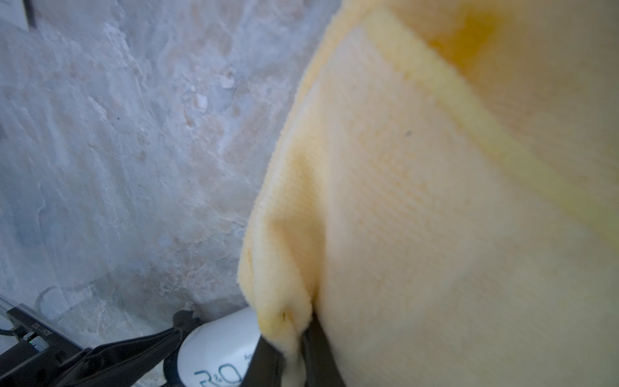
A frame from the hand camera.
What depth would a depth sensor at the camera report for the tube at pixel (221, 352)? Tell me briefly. I'd estimate 122 mm.
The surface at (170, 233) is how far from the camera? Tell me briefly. The camera is 139 mm from the surface at (170, 233).
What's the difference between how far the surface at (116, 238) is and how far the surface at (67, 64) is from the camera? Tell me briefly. By about 44 mm.
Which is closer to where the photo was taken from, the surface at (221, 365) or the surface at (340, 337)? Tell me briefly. The nearer one is the surface at (340, 337).
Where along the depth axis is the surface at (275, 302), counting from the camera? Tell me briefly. The depth is 74 mm.
